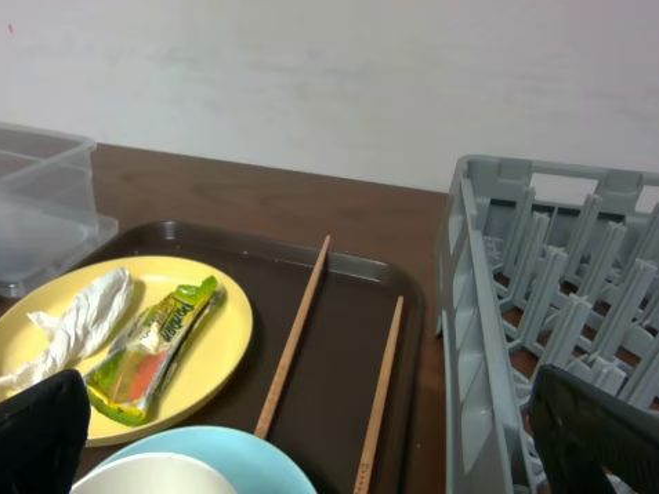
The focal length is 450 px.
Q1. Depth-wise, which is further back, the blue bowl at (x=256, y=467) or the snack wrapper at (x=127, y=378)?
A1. the snack wrapper

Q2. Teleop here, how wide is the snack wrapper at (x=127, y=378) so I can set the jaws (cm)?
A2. about 4.6 cm

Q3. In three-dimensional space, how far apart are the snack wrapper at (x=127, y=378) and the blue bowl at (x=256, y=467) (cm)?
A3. about 13.8 cm

